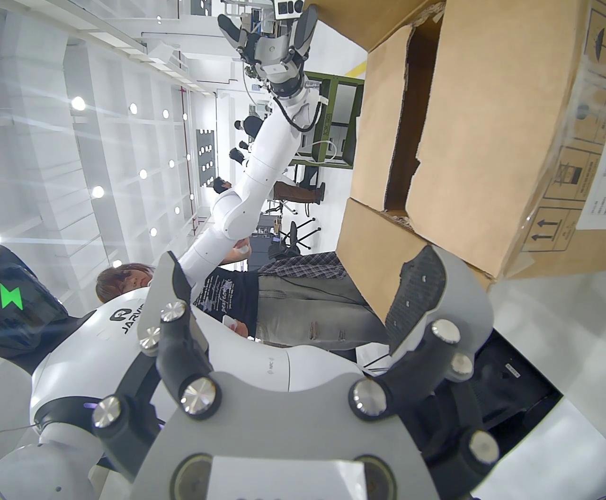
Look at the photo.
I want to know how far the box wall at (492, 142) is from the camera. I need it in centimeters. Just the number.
15.5
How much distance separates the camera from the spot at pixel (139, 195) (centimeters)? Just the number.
501.1
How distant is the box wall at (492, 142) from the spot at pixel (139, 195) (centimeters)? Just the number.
618.3
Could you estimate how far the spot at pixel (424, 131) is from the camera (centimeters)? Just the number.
22.1
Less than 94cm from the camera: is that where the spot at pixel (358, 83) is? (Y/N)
N.
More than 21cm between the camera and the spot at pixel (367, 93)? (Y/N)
Y.
